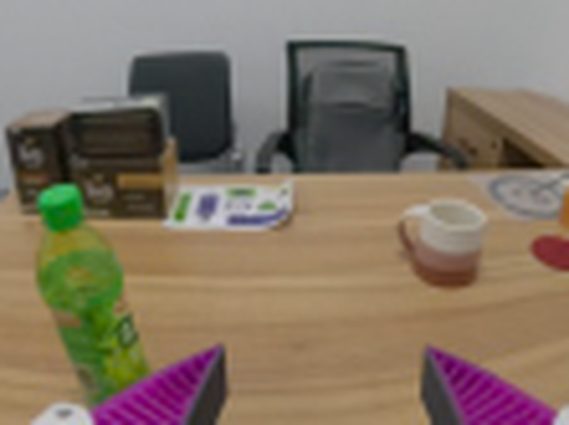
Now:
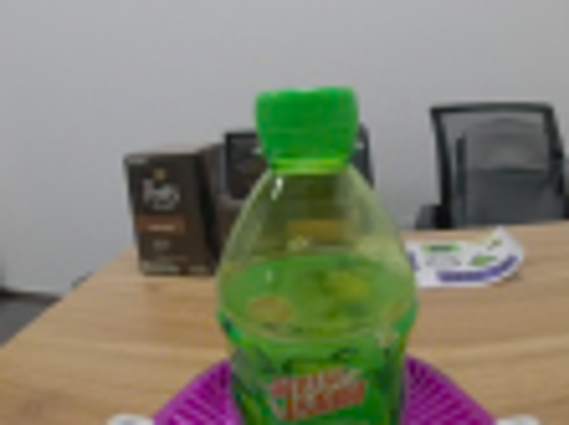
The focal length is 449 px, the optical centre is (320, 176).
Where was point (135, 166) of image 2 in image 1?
[13, 134]
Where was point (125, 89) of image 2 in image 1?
[16, 17]
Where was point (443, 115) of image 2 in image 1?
[298, 50]
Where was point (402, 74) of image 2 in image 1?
[271, 5]
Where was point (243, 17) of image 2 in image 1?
out of view
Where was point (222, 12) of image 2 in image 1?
out of view
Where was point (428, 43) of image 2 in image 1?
out of view
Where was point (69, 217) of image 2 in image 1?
out of view
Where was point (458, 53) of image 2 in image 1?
out of view
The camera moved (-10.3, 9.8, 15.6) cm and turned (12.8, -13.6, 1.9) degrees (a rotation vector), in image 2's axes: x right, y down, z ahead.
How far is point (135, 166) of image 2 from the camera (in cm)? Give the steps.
Same point in image 1: (13, 134)
Lens distortion: too large to triangulate
Depth: about 48.6 cm
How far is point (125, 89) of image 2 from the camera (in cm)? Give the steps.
Same point in image 1: (16, 17)
Lens distortion: too large to triangulate
Depth: about 170.7 cm
